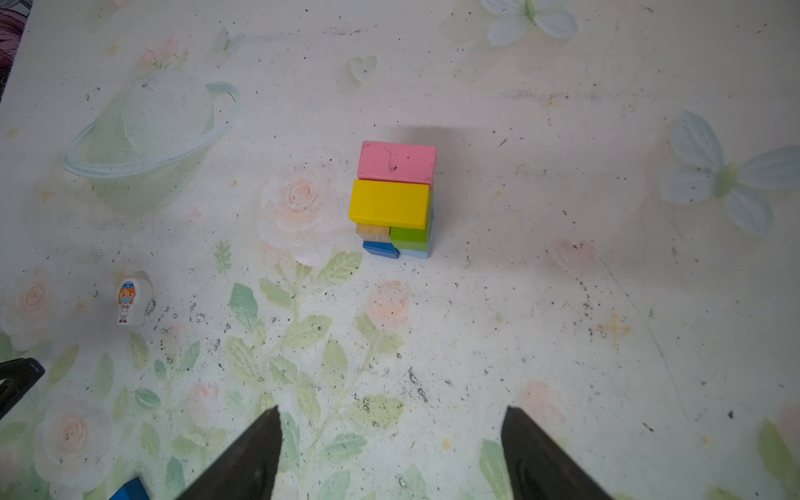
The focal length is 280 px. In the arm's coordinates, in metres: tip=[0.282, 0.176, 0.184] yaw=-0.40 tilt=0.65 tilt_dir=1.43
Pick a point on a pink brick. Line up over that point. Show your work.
Pink brick: at (396, 163)
Spot straight below the gripper: (426, 351)
Error right in the picture ≈ -0.014 m
Error up in the picture ≈ 0.142 m
Picture right, in the arm's axes = (cos(yaw), sin(yaw)) = (cos(-0.40), sin(-0.40)) = (0.921, -0.389)
Picture up, in the arm's axes = (-sin(yaw), cos(yaw)) = (0.389, 0.921)
Move = error right × picture right + error up × picture up = -0.014 × (0.921, -0.389) + 0.142 × (0.389, 0.921) = (0.042, 0.136) m
Goal = tip + move = (0.282, 0.176) + (0.042, 0.136) = (0.324, 0.312) m
Distance to move = √(0.042² + 0.136²) = 0.142 m
Lined up already (within 0.02 m)? 0.142 ≥ 0.02, so no
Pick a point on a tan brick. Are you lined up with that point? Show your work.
Tan brick: at (372, 230)
Spot straight below the gripper: (426, 351)
Error right in the picture ≈ -0.038 m
Error up in the picture ≈ 0.097 m
Picture right, in the arm's axes = (cos(yaw), sin(yaw)) = (cos(-0.40), sin(-0.40)) = (0.921, -0.389)
Picture up, in the arm's axes = (-sin(yaw), cos(yaw)) = (0.389, 0.921)
Move = error right × picture right + error up × picture up = -0.038 × (0.921, -0.389) + 0.097 × (0.389, 0.921) = (0.003, 0.104) m
Goal = tip + move = (0.282, 0.176) + (0.003, 0.104) = (0.285, 0.280) m
Distance to move = √(0.003² + 0.104²) = 0.104 m
Lined up (within 0.02 m)? 0.104 ≥ 0.02, so no
